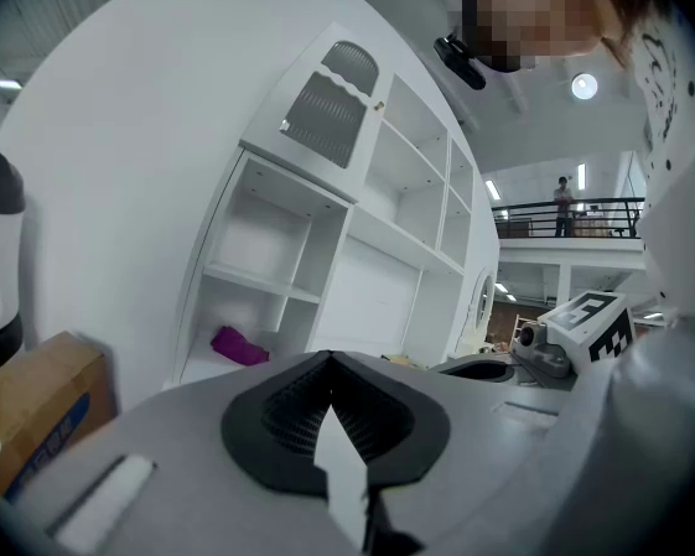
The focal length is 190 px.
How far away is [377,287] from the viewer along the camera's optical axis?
2.790 feet

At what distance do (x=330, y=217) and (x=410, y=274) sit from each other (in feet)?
2.060

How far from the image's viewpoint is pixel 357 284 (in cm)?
78.4

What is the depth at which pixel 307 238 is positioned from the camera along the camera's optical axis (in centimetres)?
59.4

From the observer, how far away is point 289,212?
58.2cm

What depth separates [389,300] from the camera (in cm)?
90.6

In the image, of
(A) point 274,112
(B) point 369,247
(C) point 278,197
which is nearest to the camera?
(A) point 274,112

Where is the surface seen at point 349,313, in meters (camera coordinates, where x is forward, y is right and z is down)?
(0.783, 0.011, 0.151)

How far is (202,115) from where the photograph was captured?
1.099 ft

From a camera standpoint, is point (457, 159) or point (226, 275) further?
point (457, 159)

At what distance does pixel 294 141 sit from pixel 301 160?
4.5cm

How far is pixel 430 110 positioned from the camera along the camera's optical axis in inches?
23.88

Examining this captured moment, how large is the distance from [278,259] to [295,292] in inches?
9.61

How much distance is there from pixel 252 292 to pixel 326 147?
46.9cm

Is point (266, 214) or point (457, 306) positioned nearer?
point (266, 214)

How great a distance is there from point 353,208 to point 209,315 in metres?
0.521

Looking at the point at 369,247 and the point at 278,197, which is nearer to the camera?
the point at 278,197

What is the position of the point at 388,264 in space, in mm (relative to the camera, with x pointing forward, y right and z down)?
(873, 192, -63)

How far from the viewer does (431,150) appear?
75.2 centimetres

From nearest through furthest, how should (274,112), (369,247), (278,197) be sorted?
1. (274,112)
2. (278,197)
3. (369,247)

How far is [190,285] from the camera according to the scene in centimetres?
27.0

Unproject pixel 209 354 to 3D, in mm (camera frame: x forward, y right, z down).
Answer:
(403, -354, 211)

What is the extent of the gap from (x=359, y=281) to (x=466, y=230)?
0.594 m
